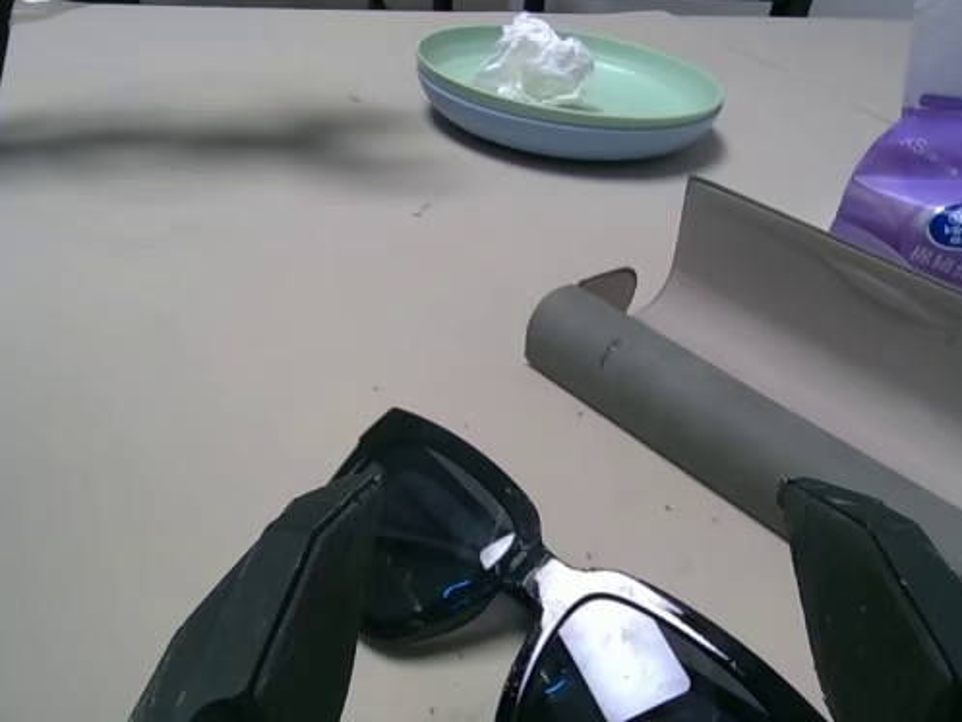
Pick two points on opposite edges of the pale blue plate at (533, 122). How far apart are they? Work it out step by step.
Physical size ≈ 14.4 cm
Edge pixels: (433, 107), (688, 146)
Size in the image = sqrt((688 - 433)^2 + (146 - 107)^2) = 258 px
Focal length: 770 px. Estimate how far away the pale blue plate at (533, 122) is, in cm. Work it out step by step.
Depth = focal length * physical size / size in the image = 770 * 14.4 / 258 = 43.0 cm
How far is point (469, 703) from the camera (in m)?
0.163
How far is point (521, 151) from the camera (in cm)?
42.3
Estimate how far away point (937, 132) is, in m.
0.331
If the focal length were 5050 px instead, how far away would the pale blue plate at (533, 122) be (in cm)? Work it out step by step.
Depth = focal length * physical size / size in the image = 5050 * 14.4 / 258 = 281.9 cm
